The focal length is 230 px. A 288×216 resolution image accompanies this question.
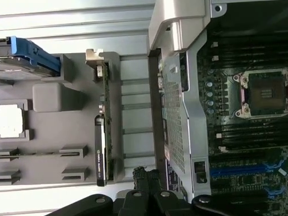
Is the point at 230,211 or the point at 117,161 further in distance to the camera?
the point at 117,161

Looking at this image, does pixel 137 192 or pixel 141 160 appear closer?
pixel 137 192

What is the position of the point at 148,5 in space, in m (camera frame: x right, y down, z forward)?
(0.007, -0.166, 0.366)

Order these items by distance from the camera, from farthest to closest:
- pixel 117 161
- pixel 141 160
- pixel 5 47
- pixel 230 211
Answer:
pixel 141 160
pixel 117 161
pixel 5 47
pixel 230 211

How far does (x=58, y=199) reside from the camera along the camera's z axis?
0.363m

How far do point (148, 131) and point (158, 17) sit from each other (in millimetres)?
196

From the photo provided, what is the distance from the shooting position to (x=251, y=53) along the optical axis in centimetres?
35.6

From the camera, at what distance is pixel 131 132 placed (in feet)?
1.210

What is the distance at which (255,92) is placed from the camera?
357 millimetres

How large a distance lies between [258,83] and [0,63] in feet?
1.147

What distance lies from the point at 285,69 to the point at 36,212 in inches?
18.23

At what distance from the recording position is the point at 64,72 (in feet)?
1.048

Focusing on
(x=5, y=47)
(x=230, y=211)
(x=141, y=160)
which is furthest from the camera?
(x=141, y=160)

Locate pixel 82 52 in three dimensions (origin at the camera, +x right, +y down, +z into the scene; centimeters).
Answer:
(-10.0, -9.0, 36.2)

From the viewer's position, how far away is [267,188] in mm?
363

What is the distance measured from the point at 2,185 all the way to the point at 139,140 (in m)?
0.222

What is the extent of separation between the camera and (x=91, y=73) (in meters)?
0.358

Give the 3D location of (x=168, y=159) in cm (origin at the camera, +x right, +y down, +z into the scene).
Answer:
(3.5, 7.5, 32.7)

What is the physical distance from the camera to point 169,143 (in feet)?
1.021

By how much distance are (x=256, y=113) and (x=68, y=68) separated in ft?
0.979

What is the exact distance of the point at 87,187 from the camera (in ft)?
1.200

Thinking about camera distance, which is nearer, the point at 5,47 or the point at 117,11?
the point at 5,47

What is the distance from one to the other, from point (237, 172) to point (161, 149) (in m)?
0.126
